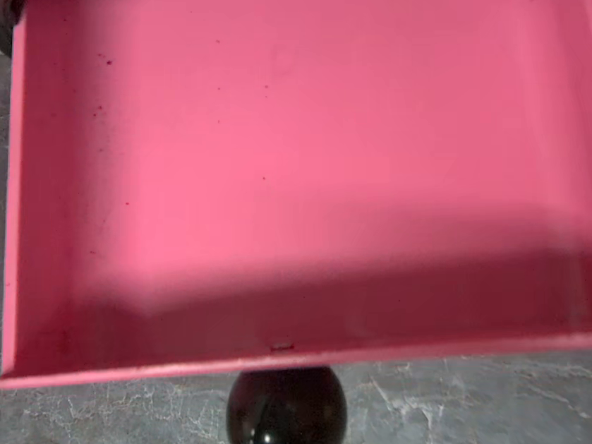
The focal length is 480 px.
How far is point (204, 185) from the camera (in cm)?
15.9
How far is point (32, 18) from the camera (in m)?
0.16
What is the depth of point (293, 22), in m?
0.16
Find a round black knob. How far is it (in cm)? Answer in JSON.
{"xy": [286, 408], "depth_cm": 11.0}
